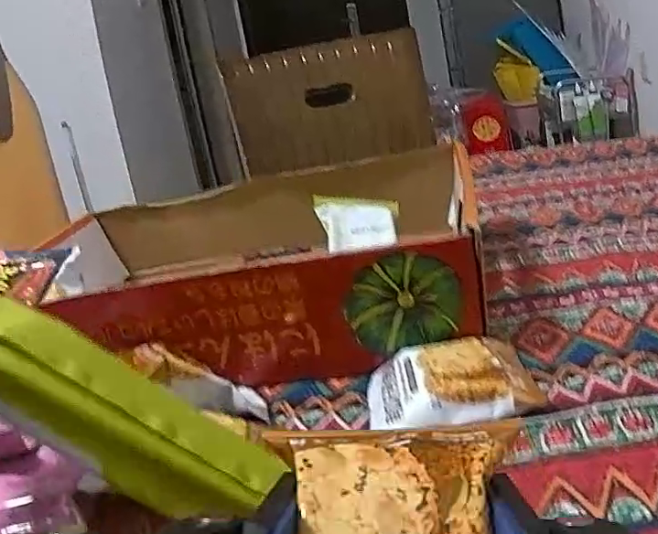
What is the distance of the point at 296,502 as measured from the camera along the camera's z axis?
0.121 m

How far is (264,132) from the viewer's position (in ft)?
4.247

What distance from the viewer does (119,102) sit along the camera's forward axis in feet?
9.610

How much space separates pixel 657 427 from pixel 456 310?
4.51 inches

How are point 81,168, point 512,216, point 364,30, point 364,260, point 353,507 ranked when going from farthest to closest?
point 364,30 → point 81,168 → point 512,216 → point 364,260 → point 353,507

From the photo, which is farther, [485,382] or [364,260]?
[364,260]

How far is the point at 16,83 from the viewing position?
0.708 m

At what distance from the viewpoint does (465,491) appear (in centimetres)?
12.1

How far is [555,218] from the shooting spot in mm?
529

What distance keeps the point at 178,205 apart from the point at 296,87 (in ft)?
2.593

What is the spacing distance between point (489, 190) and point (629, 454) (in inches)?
16.77

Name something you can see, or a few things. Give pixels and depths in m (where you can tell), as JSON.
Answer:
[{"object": "green packet", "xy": [102, 401]}, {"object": "box", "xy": [257, 319], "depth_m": 0.344}, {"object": "pale packet", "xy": [358, 223], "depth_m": 0.433}, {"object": "small cracker packet", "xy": [394, 493], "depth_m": 0.122}]

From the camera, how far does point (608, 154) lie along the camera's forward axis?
688 millimetres

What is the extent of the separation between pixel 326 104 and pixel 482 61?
1952 mm

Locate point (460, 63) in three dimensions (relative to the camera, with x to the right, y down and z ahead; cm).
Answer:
(59.3, -95.3, 302.8)

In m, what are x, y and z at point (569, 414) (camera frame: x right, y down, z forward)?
(0.103, 0.063, 0.276)

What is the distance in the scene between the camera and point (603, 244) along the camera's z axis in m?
0.456
